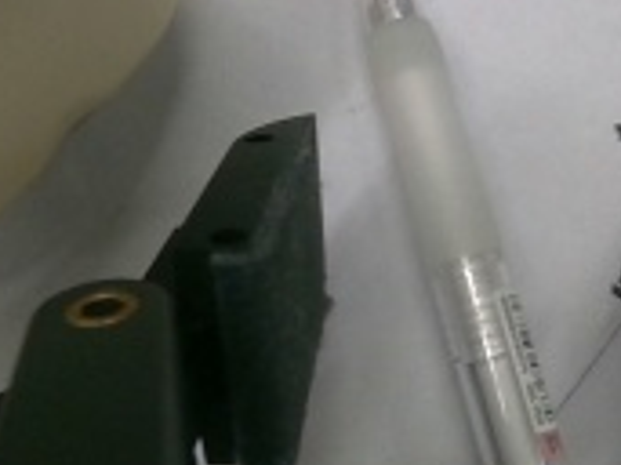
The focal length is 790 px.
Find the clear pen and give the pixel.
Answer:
[466,288]

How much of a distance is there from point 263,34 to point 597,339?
0.072 metres

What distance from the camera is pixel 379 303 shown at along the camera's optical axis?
0.390ft

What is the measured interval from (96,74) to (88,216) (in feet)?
0.074

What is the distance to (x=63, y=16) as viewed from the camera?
10.4 cm

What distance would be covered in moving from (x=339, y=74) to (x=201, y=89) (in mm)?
22

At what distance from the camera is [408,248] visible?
0.396ft

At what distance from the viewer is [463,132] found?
12.3 cm

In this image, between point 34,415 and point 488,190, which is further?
point 488,190

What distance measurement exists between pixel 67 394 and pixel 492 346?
0.065 m

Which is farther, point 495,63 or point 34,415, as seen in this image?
point 495,63

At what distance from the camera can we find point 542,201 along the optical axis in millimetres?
120

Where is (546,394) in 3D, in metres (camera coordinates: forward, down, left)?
(0.111, 0.024, -0.034)

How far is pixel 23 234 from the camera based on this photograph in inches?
5.04

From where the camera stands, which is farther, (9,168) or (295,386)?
(9,168)

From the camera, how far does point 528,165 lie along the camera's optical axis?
122 mm

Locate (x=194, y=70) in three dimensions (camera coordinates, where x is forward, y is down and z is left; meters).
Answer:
(0.132, -0.026, 0.018)

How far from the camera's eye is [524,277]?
11.7cm
